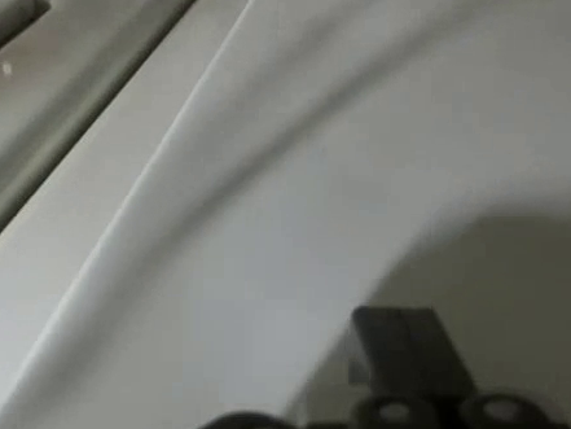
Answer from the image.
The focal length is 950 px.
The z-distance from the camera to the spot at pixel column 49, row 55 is 45 centimetres.
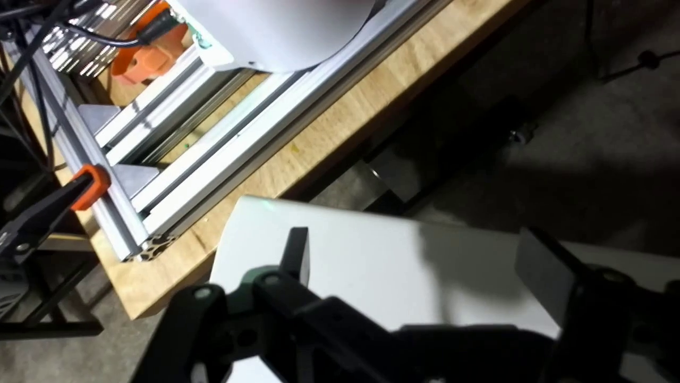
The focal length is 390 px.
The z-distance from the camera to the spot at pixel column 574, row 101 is 99 centimetres.
